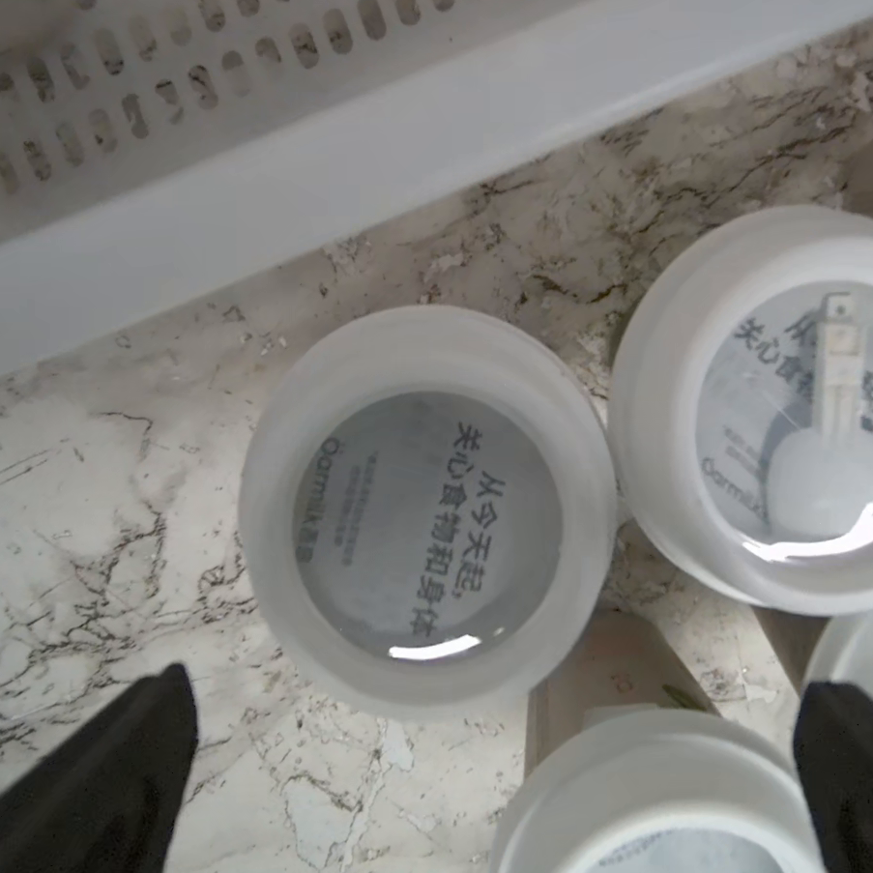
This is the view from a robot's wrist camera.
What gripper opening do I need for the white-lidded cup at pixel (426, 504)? 6.4 cm
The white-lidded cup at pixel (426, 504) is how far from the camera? 11.3 cm
